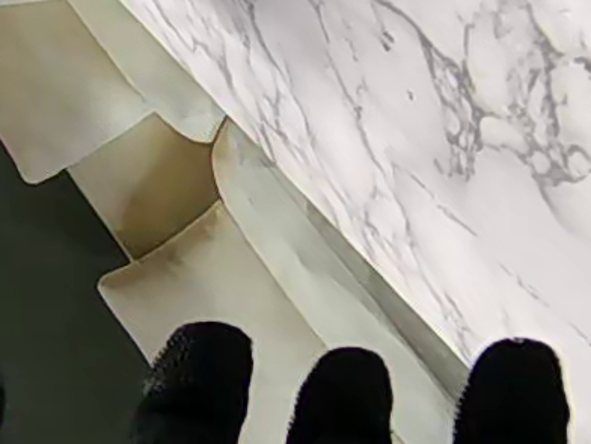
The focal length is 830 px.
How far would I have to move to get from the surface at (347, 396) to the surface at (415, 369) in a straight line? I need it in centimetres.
About 57.8 cm.
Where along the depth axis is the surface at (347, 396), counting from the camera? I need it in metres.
About 0.148 m.
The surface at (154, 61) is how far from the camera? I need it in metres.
About 0.804 m.
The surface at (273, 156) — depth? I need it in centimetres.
About 52.7 cm.
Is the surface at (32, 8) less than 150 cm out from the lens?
Yes.
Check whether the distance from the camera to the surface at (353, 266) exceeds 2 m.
No.
